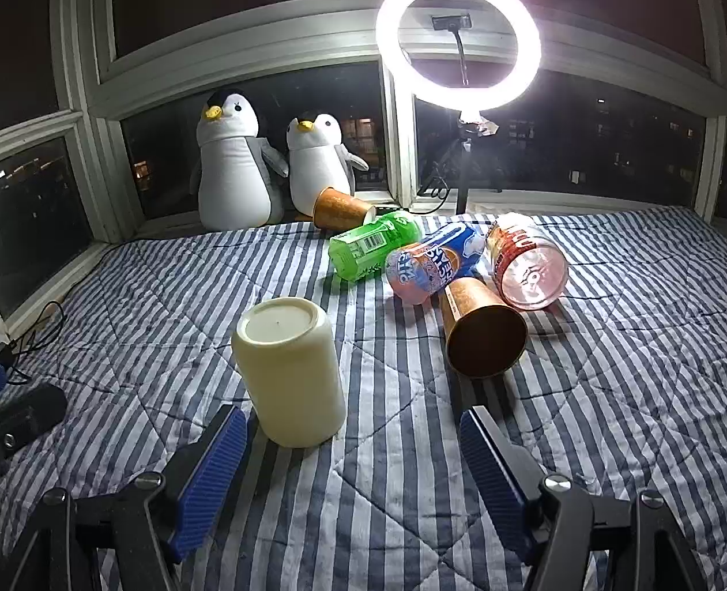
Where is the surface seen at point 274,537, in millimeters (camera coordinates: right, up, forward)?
(-59, -160, 192)

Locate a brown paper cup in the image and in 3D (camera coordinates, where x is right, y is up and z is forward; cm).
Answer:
(482, 329), at (11.3, -3.1, 32.2)

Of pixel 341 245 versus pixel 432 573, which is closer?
pixel 432 573

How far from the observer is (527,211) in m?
0.690

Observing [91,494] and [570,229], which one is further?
[570,229]

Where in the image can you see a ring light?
[457,40]

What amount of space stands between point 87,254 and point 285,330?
2.625ft

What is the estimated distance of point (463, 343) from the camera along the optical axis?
32.0 centimetres

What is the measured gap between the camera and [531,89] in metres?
0.616

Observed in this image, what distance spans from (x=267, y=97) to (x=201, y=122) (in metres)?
0.163

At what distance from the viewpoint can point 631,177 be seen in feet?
2.247

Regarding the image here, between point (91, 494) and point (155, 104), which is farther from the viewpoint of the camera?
point (155, 104)

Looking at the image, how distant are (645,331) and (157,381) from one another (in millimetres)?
562

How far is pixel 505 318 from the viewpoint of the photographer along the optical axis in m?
0.302

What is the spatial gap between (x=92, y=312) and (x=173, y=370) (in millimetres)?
280

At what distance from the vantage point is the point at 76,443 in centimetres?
24.9

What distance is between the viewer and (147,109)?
65.7 cm

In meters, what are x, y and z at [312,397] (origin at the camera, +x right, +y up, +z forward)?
(-0.036, -0.072, 0.242)

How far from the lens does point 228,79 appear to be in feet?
2.031
